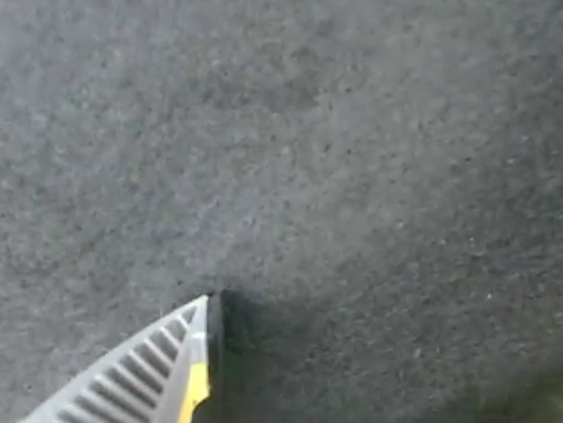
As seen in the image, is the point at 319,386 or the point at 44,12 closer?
the point at 44,12

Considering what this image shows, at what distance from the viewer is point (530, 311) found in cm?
13.1

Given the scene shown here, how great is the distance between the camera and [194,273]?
12.3 cm

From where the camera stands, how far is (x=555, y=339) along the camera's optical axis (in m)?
0.134

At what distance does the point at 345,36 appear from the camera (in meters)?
0.111

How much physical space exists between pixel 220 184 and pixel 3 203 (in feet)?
0.137

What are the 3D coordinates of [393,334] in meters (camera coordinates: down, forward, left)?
(0.026, 0.130, -0.023)

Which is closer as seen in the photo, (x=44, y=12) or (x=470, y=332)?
(x=44, y=12)

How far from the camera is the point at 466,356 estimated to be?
133 millimetres

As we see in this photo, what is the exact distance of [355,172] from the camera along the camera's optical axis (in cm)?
11.9

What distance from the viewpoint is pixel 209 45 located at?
4.30 inches

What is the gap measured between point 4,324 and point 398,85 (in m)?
0.091

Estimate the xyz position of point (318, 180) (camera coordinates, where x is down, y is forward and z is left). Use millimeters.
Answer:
(-6, 119, -7)

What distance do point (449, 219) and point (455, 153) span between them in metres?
0.013

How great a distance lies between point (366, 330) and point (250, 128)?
0.048 metres

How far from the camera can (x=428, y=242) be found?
0.124m

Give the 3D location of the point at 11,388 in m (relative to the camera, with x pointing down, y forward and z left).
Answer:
(0.037, 0.127, 0.057)

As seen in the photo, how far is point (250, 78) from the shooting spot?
112mm

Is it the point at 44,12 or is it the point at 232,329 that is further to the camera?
the point at 232,329

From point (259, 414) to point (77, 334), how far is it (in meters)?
0.042
